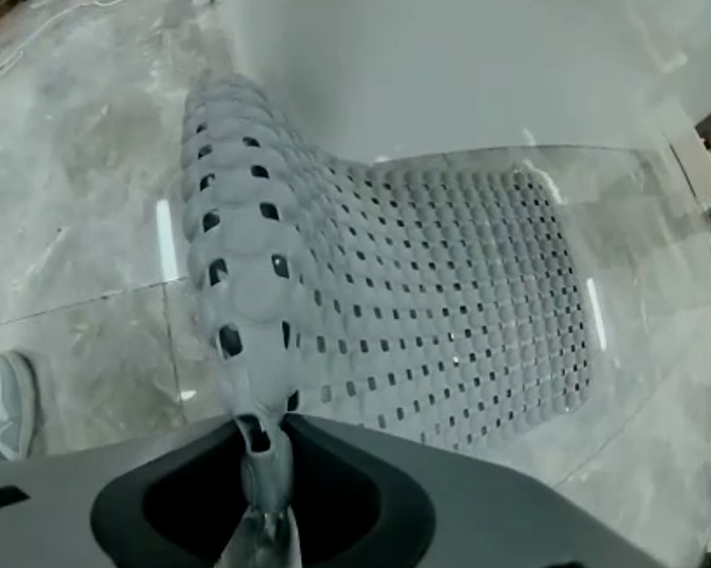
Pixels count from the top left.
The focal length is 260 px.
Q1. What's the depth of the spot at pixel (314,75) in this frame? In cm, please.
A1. 21.1 cm.

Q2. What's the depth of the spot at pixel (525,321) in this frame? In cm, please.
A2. 35.4 cm.

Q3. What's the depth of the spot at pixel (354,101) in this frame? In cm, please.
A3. 24.8 cm.

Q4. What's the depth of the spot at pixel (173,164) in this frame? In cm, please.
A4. 28.9 cm.

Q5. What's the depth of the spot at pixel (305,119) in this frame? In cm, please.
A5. 25.7 cm.

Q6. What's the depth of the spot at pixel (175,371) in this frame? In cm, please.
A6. 23.8 cm.

